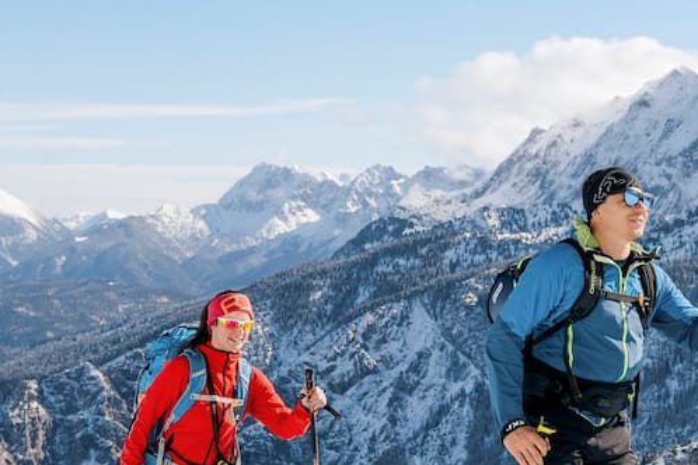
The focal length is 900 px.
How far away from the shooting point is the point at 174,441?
32.7ft

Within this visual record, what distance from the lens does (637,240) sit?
734 cm

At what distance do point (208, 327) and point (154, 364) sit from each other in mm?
669

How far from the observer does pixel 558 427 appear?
23.6ft

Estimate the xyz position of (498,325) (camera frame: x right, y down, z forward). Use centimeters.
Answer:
(121, 77, 722)

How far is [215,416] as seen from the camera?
10.1 metres

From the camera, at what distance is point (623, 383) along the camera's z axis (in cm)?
745

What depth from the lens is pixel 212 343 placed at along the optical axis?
33.5 feet

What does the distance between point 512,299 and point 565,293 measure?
1.48 feet

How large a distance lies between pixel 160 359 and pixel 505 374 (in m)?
4.36

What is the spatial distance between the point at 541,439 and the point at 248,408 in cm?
456

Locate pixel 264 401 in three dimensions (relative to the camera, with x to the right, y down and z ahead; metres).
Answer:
(-0.93, 1.92, 10.57)

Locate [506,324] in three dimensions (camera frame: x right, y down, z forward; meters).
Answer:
(1.26, 0.75, 7.16)

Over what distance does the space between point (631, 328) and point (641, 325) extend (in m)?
0.21

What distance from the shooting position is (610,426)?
7.30 meters

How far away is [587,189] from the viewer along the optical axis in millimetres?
7416

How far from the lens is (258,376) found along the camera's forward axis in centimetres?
1101

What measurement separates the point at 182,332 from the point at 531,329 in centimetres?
440
